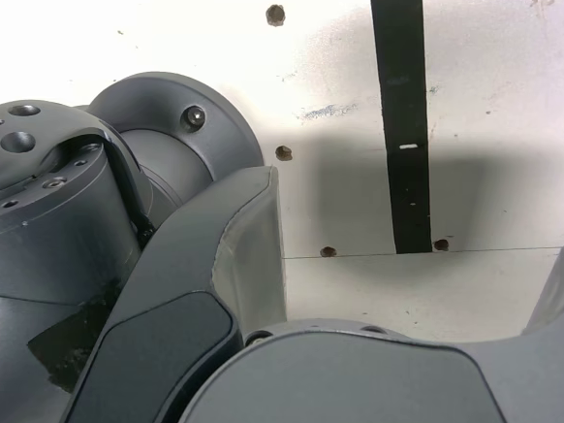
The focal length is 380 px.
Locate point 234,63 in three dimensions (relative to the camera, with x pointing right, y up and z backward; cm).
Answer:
(-2.3, 7.0, -17.8)

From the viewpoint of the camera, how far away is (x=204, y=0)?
165mm

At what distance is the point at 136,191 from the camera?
12.5 centimetres

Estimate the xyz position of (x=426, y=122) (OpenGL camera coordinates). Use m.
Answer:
(0.068, 0.042, -0.179)

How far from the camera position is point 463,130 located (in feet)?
0.584

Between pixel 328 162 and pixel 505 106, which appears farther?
pixel 328 162

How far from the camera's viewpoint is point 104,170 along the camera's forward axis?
0.111 meters

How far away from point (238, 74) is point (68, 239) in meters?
0.114

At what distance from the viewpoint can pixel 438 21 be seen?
6.09 inches

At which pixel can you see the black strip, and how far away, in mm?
[398, 118], 180 mm

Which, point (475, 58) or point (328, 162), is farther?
point (328, 162)

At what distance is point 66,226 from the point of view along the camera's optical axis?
0.100m

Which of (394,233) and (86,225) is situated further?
(394,233)

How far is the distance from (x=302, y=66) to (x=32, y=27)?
0.454ft

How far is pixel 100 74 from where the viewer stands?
0.193 meters

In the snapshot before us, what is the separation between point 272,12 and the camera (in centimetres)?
16.3

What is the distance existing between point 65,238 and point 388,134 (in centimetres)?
14.6

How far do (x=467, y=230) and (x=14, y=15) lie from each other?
0.260m
